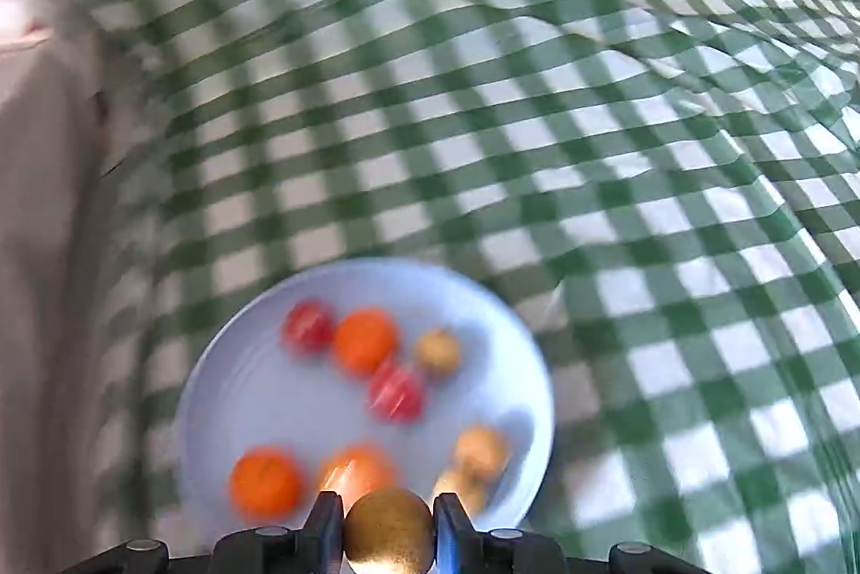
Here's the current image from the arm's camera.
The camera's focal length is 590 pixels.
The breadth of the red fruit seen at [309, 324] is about three centimetres.
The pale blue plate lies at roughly thirty-two centimetres from the camera.
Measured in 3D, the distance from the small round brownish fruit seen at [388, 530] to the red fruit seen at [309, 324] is twenty-one centimetres.
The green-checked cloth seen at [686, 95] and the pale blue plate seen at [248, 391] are forty-three centimetres apart.
